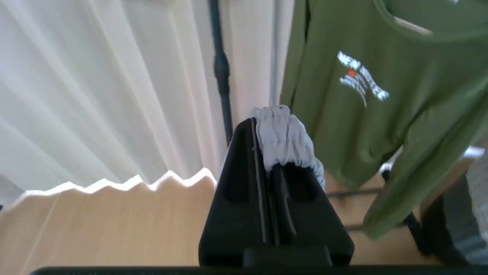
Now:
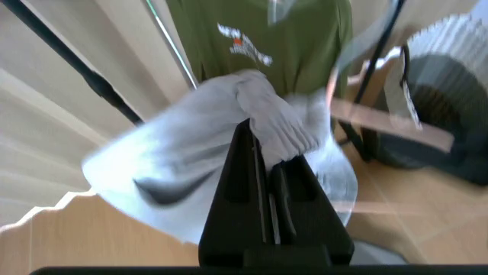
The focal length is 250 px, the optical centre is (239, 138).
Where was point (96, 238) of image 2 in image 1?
[111, 233]
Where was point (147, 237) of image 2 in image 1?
[161, 252]
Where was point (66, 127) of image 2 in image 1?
[146, 111]
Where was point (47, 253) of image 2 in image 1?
[59, 231]
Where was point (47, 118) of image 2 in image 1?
[137, 96]
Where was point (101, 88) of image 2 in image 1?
[223, 72]
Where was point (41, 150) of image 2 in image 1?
[113, 124]
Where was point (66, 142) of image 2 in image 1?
[136, 125]
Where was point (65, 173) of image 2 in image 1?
[116, 156]
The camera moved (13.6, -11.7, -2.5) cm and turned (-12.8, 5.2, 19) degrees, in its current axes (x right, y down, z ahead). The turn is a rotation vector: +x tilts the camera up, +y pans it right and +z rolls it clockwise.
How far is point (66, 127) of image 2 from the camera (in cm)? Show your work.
In image 1: (146, 111)
Lens distortion: small
Corrected for the turn = (146, 111) rotated by (12.8, -5.2, -19) degrees = (102, 90)
Shift in y = 90 - 127 = -37 px
Pixels from centre = 90 - 138 = -48 px
Depth = (focal length * move down - pixels from centre * move ahead) / shift = (250 * (-11.7) - (-48) * (-2.5)) / (-37) = (-2925 - 120) / (-37) = -3045 / (-37) = 82.3 cm
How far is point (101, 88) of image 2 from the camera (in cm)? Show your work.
In image 1: (223, 72)
Lens distortion: small
Corrected for the turn = (223, 72) rotated by (12.8, -5.2, -19) degrees = (165, 21)
Shift in y = 21 - 88 = -67 px
Pixels from centre = 21 - 138 = -117 px
Depth = (focal length * move down - pixels from centre * move ahead) / shift = (250 * (-11.7) - (-117) * (-2.5)) / (-67) = (-2925 - 292.5) / (-67) = -3217.5 / (-67) = 48.0 cm
